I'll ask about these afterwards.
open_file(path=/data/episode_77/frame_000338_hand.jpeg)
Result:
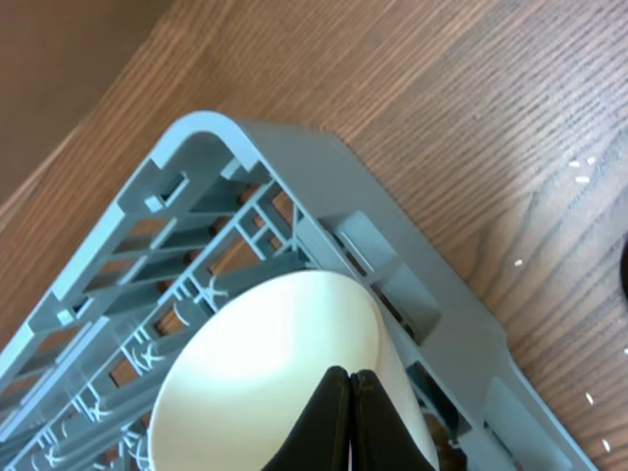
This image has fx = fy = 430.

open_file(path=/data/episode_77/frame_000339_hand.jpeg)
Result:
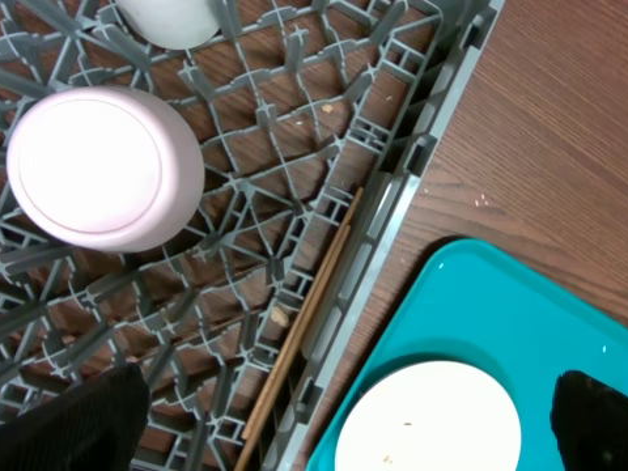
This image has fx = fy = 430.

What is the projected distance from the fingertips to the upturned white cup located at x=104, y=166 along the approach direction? around 18.0 cm
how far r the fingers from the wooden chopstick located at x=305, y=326 around 28.6 cm
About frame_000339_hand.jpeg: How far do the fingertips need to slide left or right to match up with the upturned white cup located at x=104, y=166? left by 15.2 cm
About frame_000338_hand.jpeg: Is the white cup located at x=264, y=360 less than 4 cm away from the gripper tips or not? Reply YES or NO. NO
